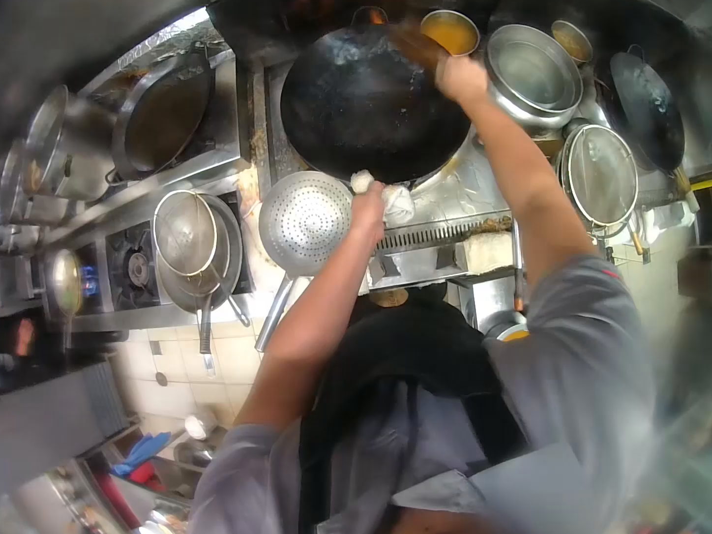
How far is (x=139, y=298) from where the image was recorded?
35.98 inches

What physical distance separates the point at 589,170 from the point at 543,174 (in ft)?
1.21

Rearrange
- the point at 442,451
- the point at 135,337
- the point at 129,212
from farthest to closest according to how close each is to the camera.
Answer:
the point at 135,337
the point at 129,212
the point at 442,451

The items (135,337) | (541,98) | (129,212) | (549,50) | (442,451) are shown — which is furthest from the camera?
(135,337)

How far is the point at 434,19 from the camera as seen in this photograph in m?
0.63

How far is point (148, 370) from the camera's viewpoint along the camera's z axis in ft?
5.51

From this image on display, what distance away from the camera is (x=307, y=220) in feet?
2.53

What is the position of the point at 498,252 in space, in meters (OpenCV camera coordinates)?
(0.362, -0.035, 0.707)

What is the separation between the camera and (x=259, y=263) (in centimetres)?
77.7

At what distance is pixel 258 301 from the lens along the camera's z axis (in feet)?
2.76

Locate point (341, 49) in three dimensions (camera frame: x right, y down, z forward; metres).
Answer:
(-0.039, -0.550, 0.622)

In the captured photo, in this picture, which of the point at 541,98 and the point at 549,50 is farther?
the point at 541,98

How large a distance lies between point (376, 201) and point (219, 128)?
0.53m

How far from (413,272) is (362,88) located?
18.79 inches

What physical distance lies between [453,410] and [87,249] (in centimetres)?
138.7

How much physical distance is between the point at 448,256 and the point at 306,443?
22.62 inches

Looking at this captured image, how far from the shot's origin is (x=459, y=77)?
1.480 ft

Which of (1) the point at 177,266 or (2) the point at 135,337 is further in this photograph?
(2) the point at 135,337

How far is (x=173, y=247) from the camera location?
2.605 feet

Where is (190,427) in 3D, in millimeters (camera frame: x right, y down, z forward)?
(-966, 946, 1388)

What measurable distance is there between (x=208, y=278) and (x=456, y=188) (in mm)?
729

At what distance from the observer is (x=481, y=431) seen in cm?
18.7

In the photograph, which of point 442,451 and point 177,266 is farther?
point 177,266
